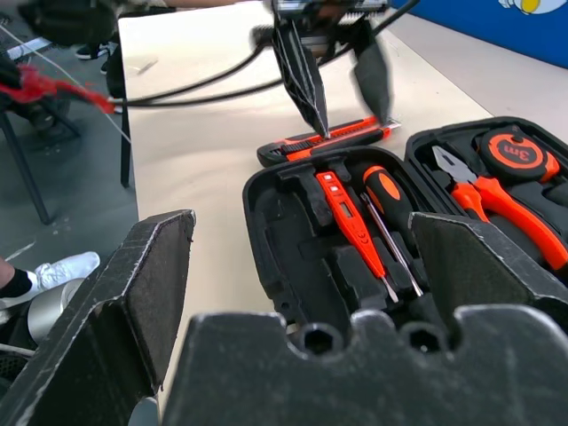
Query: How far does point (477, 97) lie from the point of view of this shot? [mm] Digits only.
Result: 408
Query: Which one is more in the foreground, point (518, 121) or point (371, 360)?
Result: point (371, 360)
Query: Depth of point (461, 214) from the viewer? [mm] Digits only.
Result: 258
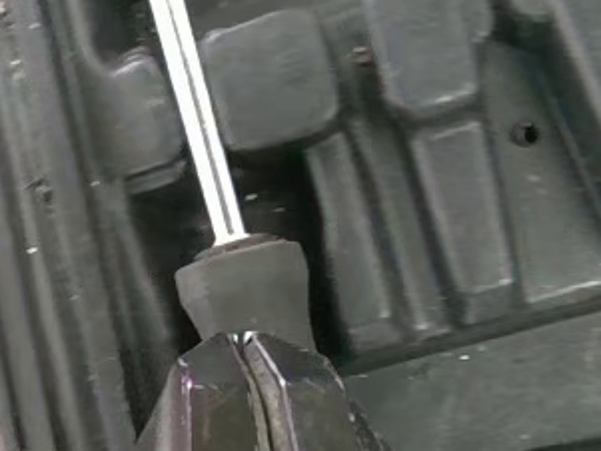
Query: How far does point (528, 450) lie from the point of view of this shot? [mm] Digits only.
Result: 111
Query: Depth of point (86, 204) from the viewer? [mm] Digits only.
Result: 107
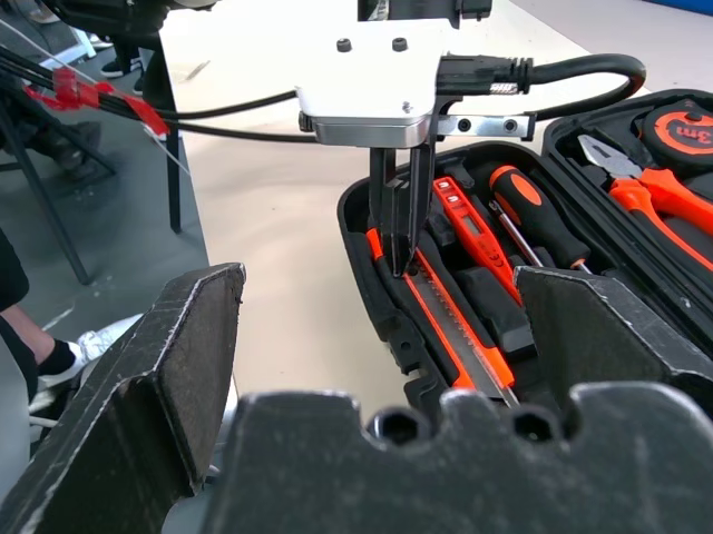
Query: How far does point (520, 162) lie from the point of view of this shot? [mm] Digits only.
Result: 292
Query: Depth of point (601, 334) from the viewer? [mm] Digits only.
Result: 72
